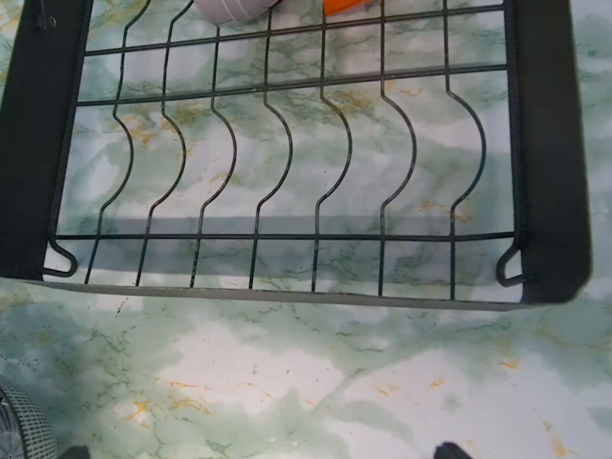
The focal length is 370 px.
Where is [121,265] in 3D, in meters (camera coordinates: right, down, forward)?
(-0.129, 0.023, 0.240)

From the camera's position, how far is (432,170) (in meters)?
0.244

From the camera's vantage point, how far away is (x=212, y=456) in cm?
20.7

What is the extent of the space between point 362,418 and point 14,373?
0.233m

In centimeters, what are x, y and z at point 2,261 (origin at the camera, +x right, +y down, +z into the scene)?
(-17.2, 1.6, 18.5)

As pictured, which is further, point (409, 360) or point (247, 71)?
point (247, 71)

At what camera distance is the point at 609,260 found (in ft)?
0.747

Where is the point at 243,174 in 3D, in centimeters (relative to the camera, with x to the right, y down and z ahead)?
(-4.3, -3.4, 25.0)

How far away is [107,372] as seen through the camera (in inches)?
8.75

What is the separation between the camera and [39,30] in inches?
8.62

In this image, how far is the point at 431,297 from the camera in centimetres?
22.6

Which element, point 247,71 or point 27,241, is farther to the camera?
point 247,71

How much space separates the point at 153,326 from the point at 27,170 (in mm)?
120

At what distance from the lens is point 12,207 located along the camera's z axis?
0.196 meters

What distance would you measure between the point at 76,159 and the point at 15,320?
0.392 feet

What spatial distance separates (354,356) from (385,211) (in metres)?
0.084

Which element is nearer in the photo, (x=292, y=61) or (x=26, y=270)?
(x=26, y=270)

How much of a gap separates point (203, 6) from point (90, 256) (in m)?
0.168

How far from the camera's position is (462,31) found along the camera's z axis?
267mm

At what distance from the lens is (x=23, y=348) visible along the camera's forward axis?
22.8 cm

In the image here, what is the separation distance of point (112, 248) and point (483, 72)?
26.6 cm
